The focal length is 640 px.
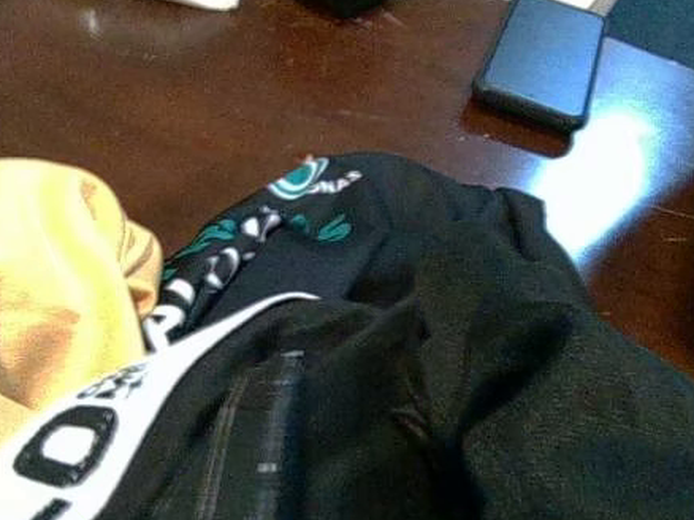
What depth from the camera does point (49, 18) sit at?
0.380 metres

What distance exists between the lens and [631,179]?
36.8cm

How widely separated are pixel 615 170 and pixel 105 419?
13.46 inches

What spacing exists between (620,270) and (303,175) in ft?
0.559

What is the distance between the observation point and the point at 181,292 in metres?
0.233

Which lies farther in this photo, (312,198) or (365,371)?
(312,198)

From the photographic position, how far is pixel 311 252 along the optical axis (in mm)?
268

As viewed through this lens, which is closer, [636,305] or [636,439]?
[636,439]

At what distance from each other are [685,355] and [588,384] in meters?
0.265

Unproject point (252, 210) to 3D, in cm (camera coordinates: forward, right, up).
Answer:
(27.2, -4.0, 2.1)

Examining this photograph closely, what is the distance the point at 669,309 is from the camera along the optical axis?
1.046 feet

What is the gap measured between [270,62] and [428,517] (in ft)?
1.110

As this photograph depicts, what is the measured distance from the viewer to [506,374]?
0.282ft

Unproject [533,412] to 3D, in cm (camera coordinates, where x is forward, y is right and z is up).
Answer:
(7.9, 2.3, -1.9)

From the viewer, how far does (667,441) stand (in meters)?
0.076

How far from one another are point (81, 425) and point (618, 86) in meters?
0.399

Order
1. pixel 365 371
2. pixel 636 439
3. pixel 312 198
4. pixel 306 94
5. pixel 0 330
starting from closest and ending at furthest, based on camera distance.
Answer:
pixel 636 439 → pixel 365 371 → pixel 0 330 → pixel 312 198 → pixel 306 94

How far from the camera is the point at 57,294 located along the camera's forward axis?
17.5 centimetres

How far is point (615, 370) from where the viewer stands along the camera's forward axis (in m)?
0.081

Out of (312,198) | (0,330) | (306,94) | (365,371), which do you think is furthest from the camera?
(306,94)

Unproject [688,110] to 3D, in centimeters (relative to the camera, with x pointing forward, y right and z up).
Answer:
(41.0, 21.6, 9.5)

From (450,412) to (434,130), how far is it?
0.984 ft

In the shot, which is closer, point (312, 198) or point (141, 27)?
point (312, 198)
